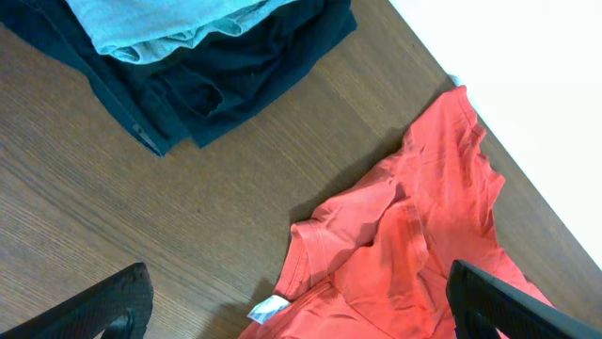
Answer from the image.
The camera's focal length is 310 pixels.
Q: If you want to line up with the white care label, is it a left or a right move?
A: left
Q: How far ahead, along the approach direction, is the white care label from the gripper fingers? (Unit: centimetres)
A: 15.4
Q: Report the white care label's offset above or below the gripper's aim line in the gripper's own frame. (Unit: centimetres) Count down as positive.
A: 19.5
